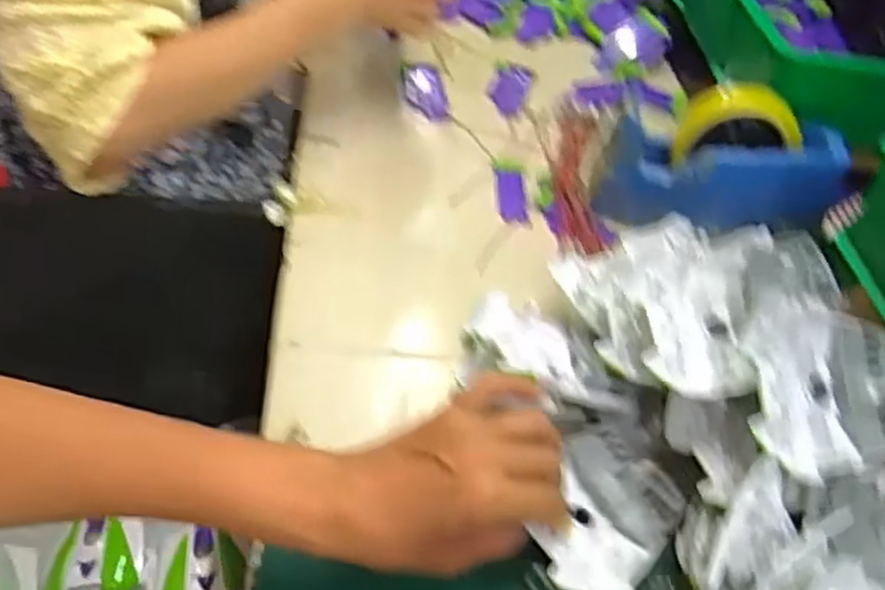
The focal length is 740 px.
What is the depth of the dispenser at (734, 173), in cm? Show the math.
Endpoints: (603, 157), (848, 194)
Actual size ≈ 21.0 cm
Apparent size = √((848 - 603)² + (194 - 157)²) = 248 px
Depth = focal length · actual size / apparent size = 740 · 21.0 / 248 = 62.7 cm
